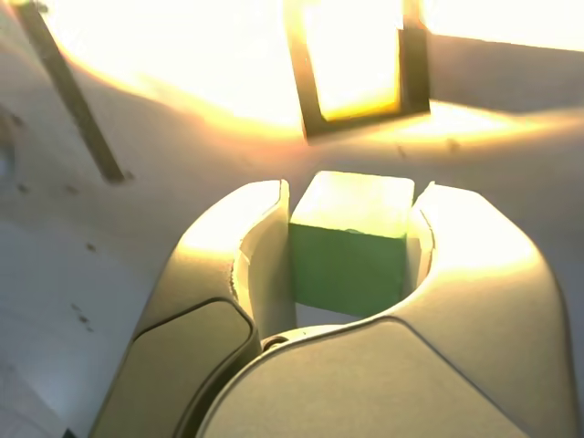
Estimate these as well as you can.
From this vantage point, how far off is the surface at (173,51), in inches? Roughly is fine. 10 inches
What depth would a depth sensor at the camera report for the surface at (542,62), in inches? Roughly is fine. 10 inches
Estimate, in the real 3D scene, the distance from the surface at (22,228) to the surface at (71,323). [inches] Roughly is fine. 5 inches
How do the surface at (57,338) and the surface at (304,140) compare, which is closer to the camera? The surface at (304,140)
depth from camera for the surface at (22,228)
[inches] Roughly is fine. 15 inches
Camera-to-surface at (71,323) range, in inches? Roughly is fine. 17 inches
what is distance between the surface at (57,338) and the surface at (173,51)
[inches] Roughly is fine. 16 inches
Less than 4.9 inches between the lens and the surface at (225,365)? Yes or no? Yes
